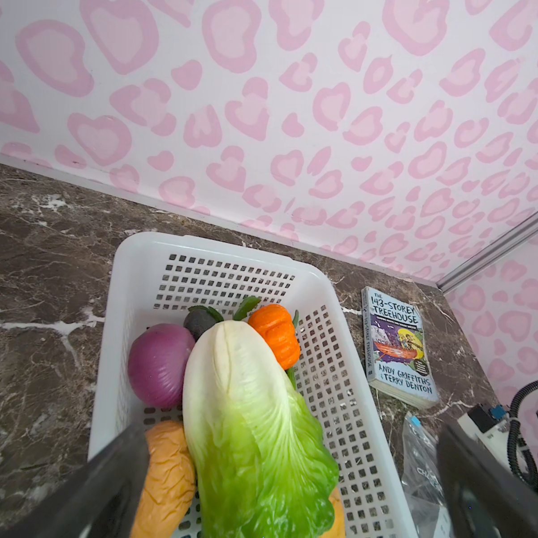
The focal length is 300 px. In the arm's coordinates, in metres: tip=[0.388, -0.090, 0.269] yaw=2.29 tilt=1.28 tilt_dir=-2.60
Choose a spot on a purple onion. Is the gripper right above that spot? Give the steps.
Purple onion: pixel (158, 363)
Spot straight below the gripper: (124, 530)
Error right in the image ≈ -0.020 m (measured in the arm's xy plane; from this camera angle, the point appears right of the landing spot)
Error up in the image ≈ 0.105 m
Image right, in the arm's axes = (cos(yaw), sin(yaw)) = (cos(2.29), sin(2.29)) = (-0.659, 0.752)
Image up, in the arm's axes = (-sin(yaw), cos(yaw)) = (-0.752, -0.659)
Move = error right · image right + error up · image up = -0.020 · (-0.659, 0.752) + 0.105 · (-0.752, -0.659) = (-0.066, -0.084) m
New position = tip + move = (0.388, -0.090) + (-0.066, -0.084) = (0.322, -0.174) m
Length of the move = √((-0.066)² + (-0.084)²) = 0.107 m
Lined up (within 0.02 m)? 0.107 ≥ 0.02, so no
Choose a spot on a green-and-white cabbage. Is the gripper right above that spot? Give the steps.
Green-and-white cabbage: pixel (252, 428)
Spot straight below the gripper: (124, 530)
Error right in the image ≈ 0.058 m
Error up in the image ≈ 0.054 m
Image right, in the arm's axes = (cos(yaw), sin(yaw)) = (cos(2.29), sin(2.29)) = (-0.659, 0.752)
Image up, in the arm's axes = (-sin(yaw), cos(yaw)) = (-0.752, -0.659)
Move = error right · image right + error up · image up = 0.058 · (-0.659, 0.752) + 0.054 · (-0.752, -0.659) = (-0.079, 0.008) m
New position = tip + move = (0.388, -0.090) + (-0.079, 0.008) = (0.309, -0.082) m
Length of the move = √((-0.079)² + 0.008²) = 0.079 m
Lined up (within 0.02 m)? 0.079 ≥ 0.02, so no
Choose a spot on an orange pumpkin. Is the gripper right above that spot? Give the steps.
Orange pumpkin: pixel (275, 333)
Spot straight below the gripper: (124, 530)
Error right in the image ≈ 0.093 m
Error up in the image ≈ 0.166 m
Image right, in the arm's axes = (cos(yaw), sin(yaw)) = (cos(2.29), sin(2.29)) = (-0.659, 0.752)
Image up, in the arm's axes = (-sin(yaw), cos(yaw)) = (-0.752, -0.659)
Move = error right · image right + error up · image up = 0.093 · (-0.659, 0.752) + 0.166 · (-0.752, -0.659) = (-0.186, -0.039) m
New position = tip + move = (0.388, -0.090) + (-0.186, -0.039) = (0.202, -0.129) m
Length of the move = √((-0.186)² + (-0.039)²) = 0.190 m
Lined up (within 0.02 m)? 0.190 ≥ 0.02, so no
